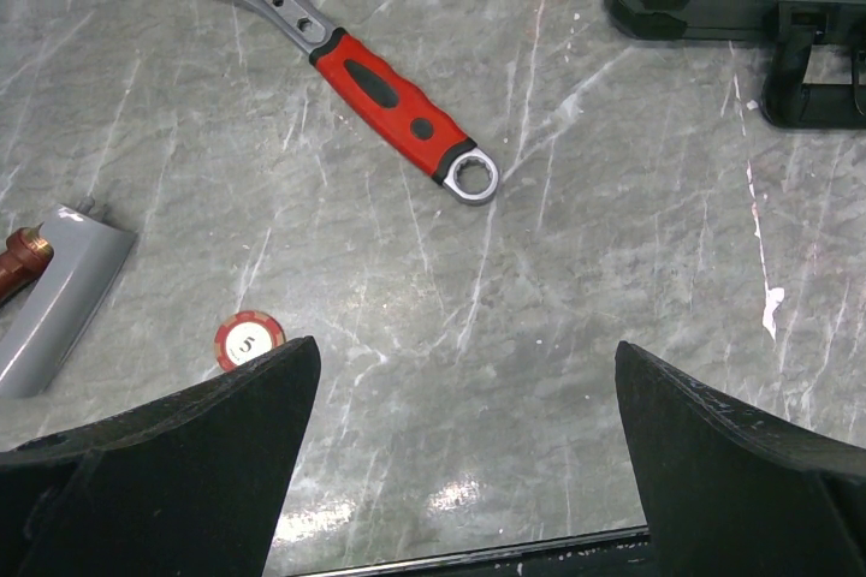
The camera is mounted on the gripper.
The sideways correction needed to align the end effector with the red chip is 13.2 centimetres left.
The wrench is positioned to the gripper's left.
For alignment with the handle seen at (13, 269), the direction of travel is left.
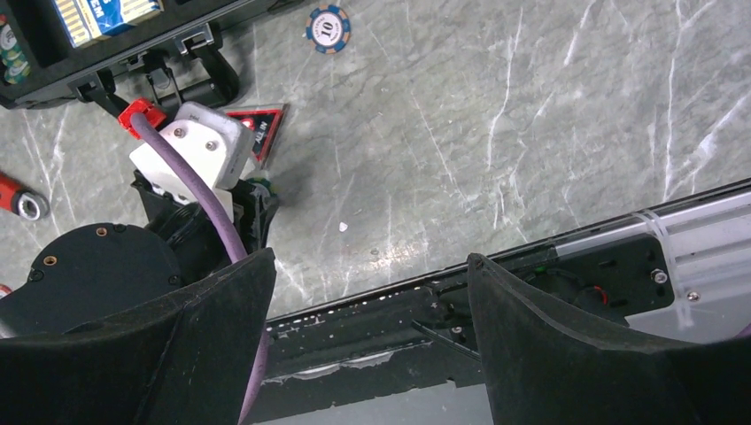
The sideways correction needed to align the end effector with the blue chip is 4.2 centimetres left.
